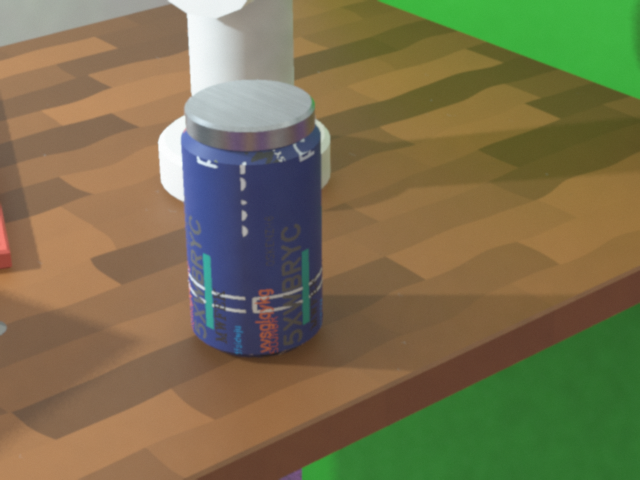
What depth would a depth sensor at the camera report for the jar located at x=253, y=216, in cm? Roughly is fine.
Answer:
Around 81 cm.
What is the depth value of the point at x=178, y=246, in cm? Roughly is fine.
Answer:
Around 98 cm.
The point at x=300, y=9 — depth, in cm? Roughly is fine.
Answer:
Around 141 cm.
